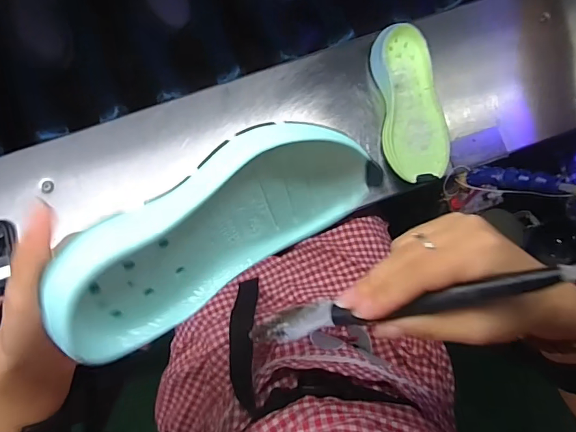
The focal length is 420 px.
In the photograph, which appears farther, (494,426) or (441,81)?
(494,426)

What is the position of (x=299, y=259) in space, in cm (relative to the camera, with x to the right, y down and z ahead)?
(1.8, 6.6, 63.1)

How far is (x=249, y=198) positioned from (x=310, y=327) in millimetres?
87

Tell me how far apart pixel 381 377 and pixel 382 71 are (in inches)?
15.83

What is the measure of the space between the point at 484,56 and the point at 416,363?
0.469 m

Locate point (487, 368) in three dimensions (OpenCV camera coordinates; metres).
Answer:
(0.382, 0.293, 0.807)

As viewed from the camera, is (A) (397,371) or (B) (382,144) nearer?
(A) (397,371)

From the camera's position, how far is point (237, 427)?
43.8 centimetres

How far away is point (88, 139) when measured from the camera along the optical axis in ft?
1.930

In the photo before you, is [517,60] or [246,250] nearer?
[246,250]

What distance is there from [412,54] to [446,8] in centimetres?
16.4

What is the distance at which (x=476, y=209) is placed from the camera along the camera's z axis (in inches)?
25.87

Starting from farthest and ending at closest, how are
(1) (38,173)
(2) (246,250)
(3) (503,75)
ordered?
1. (3) (503,75)
2. (1) (38,173)
3. (2) (246,250)

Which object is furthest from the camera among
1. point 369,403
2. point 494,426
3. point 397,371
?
point 494,426

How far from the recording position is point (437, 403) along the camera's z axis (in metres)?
0.476

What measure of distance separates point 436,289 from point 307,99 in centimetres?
44.8

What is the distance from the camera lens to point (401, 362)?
531 millimetres

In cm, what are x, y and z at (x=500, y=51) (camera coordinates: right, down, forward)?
(33.2, -25.8, 65.9)

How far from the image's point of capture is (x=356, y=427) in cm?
32.6

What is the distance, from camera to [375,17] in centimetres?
70.9

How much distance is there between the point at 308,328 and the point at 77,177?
464 millimetres

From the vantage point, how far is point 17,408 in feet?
0.825

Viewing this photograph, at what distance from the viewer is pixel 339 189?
0.925ft
